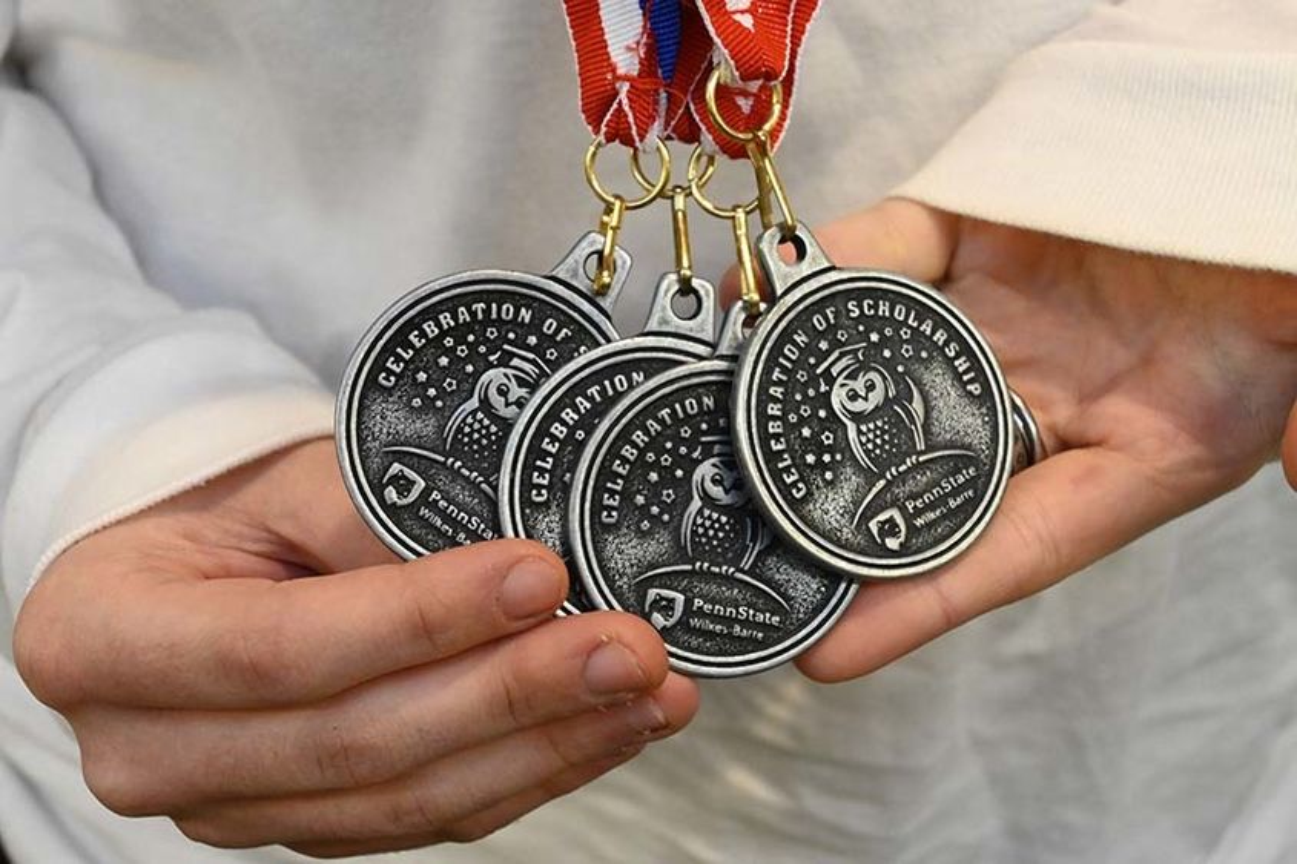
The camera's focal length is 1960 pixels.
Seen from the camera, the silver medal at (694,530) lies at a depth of 42.7 centimeters.
